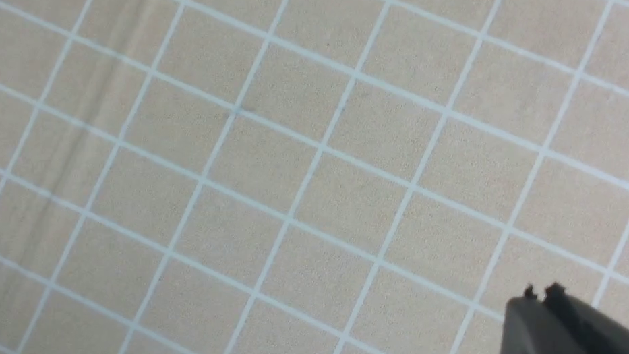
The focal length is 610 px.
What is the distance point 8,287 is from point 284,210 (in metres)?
0.15

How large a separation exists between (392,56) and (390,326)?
130 millimetres

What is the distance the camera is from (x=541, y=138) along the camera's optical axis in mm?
291

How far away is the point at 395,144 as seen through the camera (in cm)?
29.7

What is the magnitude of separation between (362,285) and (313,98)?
0.310 feet

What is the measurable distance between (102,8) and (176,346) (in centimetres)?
17.7

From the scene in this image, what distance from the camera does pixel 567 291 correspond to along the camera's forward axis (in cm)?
28.2

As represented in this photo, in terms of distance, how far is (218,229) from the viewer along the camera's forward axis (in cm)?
30.1

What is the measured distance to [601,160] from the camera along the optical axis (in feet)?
0.94

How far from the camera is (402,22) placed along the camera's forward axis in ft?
1.00

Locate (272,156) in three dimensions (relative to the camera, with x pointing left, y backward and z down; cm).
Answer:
(2.1, -30.3, -1.0)

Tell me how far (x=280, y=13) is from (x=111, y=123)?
103 mm

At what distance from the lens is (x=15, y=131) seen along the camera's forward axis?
1.040 feet

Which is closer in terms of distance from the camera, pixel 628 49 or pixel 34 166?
pixel 628 49

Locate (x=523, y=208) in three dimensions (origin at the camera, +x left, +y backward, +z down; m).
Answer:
(-0.097, -0.288, 0.015)

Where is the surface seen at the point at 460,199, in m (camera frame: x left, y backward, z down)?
(-0.069, -0.291, 0.011)

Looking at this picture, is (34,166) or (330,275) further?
(34,166)

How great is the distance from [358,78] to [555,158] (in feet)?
0.33

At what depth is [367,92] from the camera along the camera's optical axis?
0.988 ft

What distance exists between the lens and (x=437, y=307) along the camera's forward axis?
28.7 cm
